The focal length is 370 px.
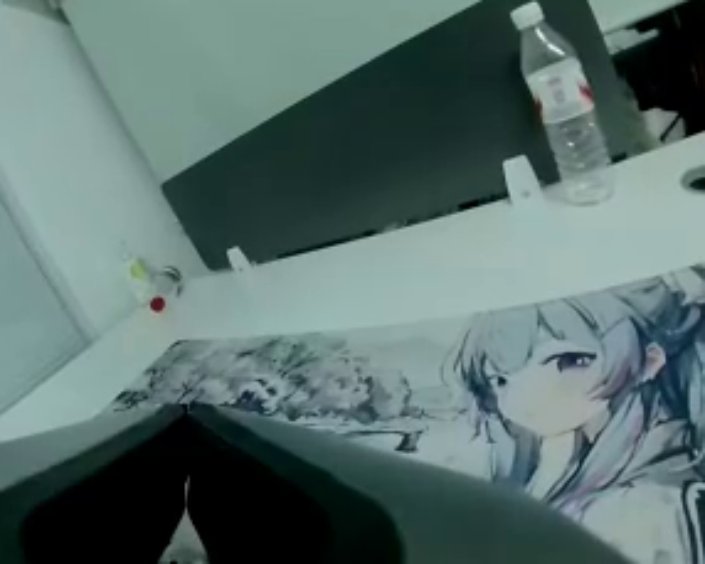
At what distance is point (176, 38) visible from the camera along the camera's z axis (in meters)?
0.67

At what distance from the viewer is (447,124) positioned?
0.50 m

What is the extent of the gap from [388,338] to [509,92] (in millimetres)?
336

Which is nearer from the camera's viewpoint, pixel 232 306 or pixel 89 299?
pixel 232 306

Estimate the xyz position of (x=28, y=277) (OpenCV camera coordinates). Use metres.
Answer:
(-0.726, 0.016, 0.637)

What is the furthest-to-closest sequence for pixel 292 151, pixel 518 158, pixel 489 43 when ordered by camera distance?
pixel 292 151 → pixel 518 158 → pixel 489 43

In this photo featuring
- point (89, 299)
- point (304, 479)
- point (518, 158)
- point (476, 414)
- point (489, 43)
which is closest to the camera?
point (304, 479)

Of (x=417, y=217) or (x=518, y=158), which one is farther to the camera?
(x=417, y=217)

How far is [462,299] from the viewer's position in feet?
1.34

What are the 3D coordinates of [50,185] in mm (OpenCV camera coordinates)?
(-714, -222, 672)

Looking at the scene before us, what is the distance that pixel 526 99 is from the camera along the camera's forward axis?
0.46 meters

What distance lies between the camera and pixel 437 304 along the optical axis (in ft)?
1.38

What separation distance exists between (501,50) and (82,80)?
40.91 inches

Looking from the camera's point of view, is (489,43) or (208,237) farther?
(208,237)

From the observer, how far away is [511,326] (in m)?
0.35

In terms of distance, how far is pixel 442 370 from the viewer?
0.34 m

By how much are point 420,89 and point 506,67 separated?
0.369 ft

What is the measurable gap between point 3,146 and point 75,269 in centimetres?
36.6

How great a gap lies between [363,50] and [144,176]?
28.00 inches

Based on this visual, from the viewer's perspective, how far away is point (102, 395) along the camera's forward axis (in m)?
0.49

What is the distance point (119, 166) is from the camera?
855 mm

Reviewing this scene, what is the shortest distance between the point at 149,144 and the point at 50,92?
0.32 metres

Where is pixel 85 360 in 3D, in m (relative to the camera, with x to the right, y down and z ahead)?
(-0.538, 0.191, 0.645)
